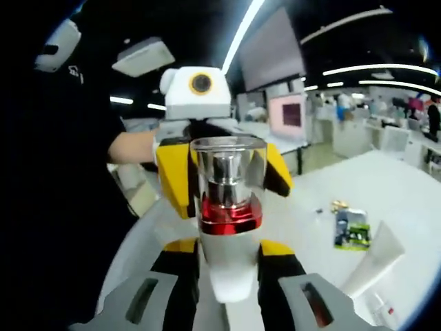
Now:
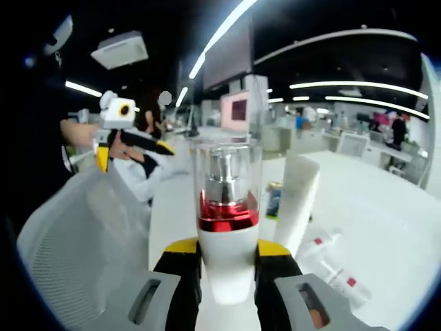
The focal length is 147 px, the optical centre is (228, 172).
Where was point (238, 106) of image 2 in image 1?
[290, 110]
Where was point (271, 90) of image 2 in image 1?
[304, 78]
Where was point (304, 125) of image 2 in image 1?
[346, 115]
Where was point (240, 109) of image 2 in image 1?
[292, 113]
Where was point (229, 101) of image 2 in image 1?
[278, 103]
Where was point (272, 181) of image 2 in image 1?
[334, 198]
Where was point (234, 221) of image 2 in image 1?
moved
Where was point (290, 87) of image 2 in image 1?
[323, 74]
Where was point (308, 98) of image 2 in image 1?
[342, 83]
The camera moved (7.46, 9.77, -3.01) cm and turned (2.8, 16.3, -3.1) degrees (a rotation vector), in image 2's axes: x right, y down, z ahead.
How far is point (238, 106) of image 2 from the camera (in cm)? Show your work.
Match in image 1: (290, 110)
Lens distortion: too large to triangulate
Depth by eye ≈ 74.1 cm
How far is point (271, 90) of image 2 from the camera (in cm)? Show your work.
Match in image 1: (304, 78)
Lens distortion: too large to triangulate
Depth by eye ≈ 440.4 cm
